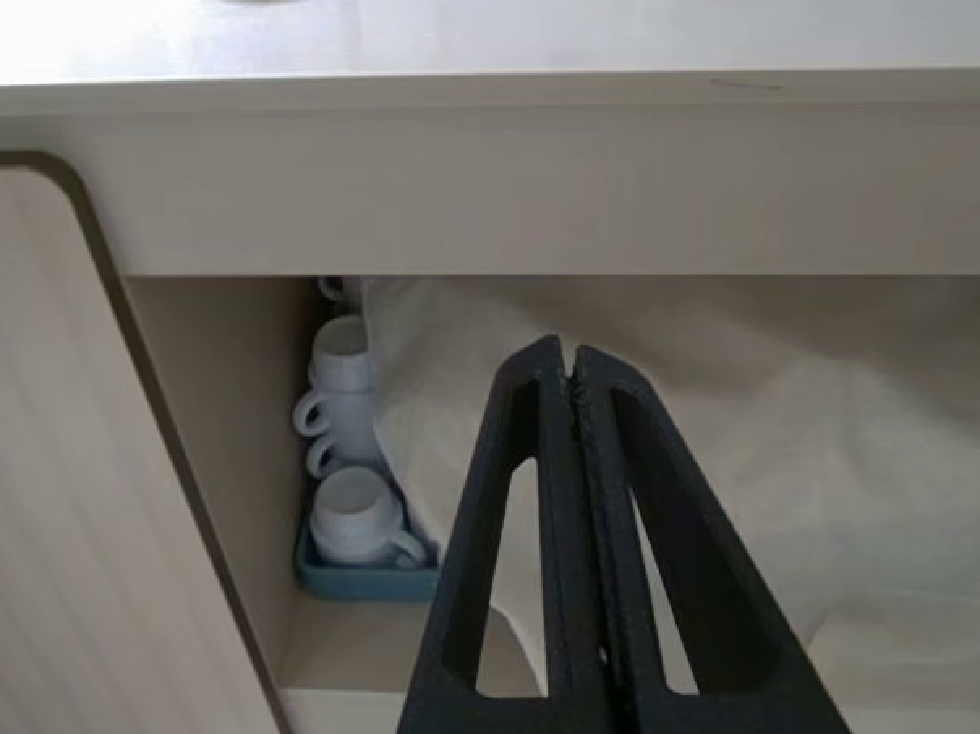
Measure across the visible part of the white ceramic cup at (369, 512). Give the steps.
Real size ≈ 7.5 cm
Opposite edges: (368, 566), (371, 471)
Size in the image = √((371 − 368)² + (566 − 471)²) = 95 px
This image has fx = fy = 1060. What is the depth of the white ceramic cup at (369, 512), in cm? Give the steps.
Depth = focal length × real size / size in the image = 1060 × 7.5 / 95 = 83.7 cm
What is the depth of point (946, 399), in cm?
69.4
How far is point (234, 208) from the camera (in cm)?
48.9
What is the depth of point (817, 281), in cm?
74.2
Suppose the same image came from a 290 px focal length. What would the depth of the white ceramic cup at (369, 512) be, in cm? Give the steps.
Depth = focal length × real size / size in the image = 290 × 7.5 / 95 = 22.9 cm
